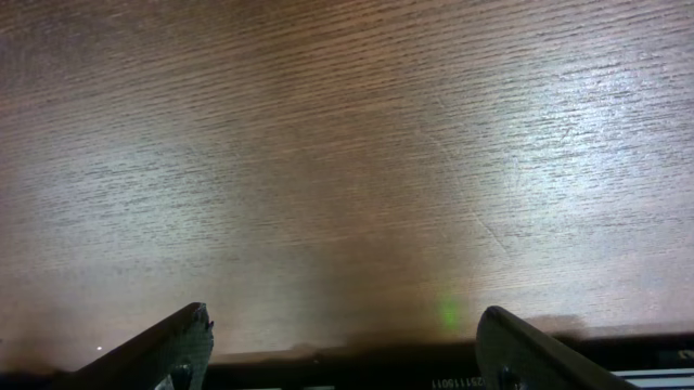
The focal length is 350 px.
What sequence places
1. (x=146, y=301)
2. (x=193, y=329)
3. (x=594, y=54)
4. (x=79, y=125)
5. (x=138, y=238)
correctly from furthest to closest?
(x=146, y=301) > (x=138, y=238) > (x=79, y=125) > (x=594, y=54) > (x=193, y=329)

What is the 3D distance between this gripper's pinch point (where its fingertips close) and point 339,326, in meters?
0.178

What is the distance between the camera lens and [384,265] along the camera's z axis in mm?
215

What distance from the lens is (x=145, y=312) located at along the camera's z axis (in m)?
0.268

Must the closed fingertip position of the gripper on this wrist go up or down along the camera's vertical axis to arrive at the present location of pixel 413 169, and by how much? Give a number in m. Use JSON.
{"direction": "up", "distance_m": 0.047}

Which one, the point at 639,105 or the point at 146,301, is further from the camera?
the point at 146,301

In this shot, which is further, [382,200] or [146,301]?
[146,301]

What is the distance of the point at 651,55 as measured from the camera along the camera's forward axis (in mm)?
131

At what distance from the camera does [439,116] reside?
15.2 centimetres

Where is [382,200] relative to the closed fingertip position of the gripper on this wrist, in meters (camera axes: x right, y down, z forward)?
(0.020, -0.031, 0.089)

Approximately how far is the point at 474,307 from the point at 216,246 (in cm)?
17.3

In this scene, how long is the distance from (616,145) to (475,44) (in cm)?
8.2

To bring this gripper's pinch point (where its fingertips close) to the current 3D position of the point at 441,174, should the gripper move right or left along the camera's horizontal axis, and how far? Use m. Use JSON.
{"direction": "right", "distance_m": 0.048}

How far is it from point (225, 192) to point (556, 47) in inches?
6.43

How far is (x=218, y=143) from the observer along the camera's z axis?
168 millimetres

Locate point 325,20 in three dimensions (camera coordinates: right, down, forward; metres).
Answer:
(-0.007, -0.065, 0.131)

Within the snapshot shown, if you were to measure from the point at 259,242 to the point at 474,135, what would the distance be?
0.434 feet

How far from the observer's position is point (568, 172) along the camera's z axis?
165 mm

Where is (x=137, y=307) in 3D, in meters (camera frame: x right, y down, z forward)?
(-0.156, 0.086, 0.264)

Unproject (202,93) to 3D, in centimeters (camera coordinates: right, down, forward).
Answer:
(-6.2, -4.4, 15.3)

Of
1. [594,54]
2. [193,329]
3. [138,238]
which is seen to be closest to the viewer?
[193,329]

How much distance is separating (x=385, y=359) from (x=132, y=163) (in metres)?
0.234

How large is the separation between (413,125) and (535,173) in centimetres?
6.5

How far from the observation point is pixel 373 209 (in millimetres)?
188

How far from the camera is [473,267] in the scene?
21.1cm

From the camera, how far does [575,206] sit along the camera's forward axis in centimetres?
17.7
